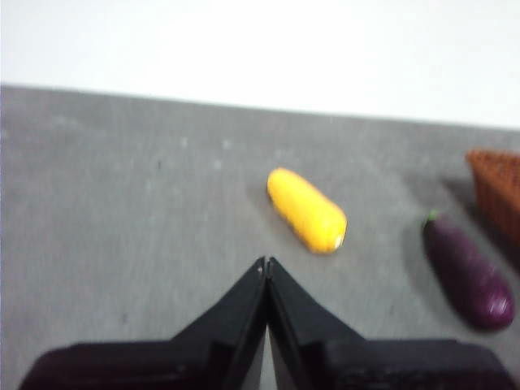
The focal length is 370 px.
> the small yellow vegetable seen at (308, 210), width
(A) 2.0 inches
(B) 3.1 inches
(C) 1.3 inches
A
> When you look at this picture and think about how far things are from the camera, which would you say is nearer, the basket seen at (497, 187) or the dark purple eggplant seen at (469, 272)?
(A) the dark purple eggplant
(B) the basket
A
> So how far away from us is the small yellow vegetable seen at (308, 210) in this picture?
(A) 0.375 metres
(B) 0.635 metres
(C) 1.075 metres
A
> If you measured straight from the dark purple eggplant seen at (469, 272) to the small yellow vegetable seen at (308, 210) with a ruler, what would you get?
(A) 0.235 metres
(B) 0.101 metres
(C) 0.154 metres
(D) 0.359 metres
C
